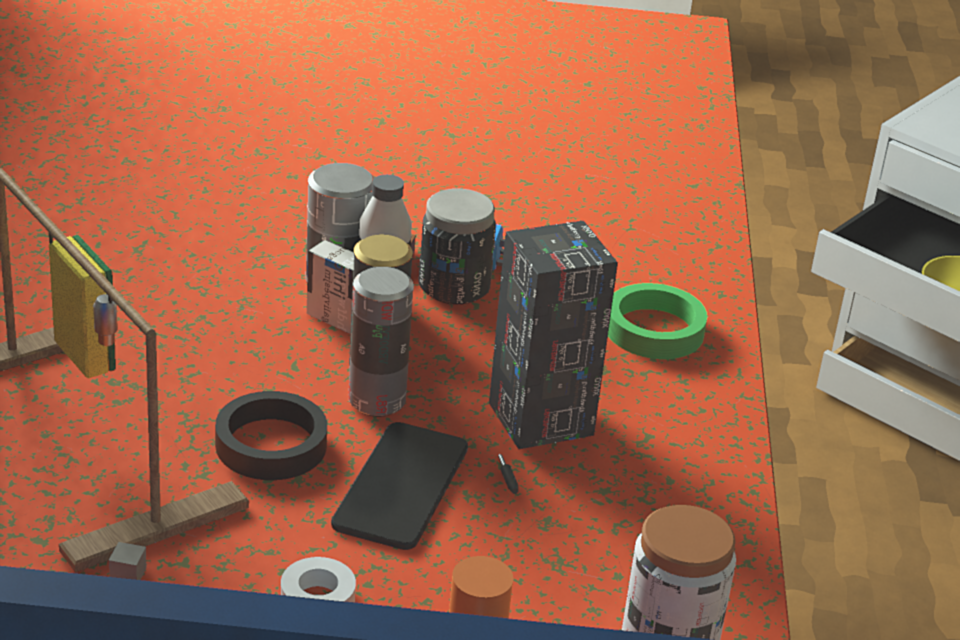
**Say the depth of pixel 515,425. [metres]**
1.68

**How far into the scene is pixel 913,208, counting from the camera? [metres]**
3.30

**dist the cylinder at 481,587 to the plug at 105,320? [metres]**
0.37

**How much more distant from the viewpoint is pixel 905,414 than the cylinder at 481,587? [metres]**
1.81

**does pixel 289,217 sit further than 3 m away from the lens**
No

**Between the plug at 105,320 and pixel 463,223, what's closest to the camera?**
plug at 105,320

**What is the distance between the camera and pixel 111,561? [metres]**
1.49

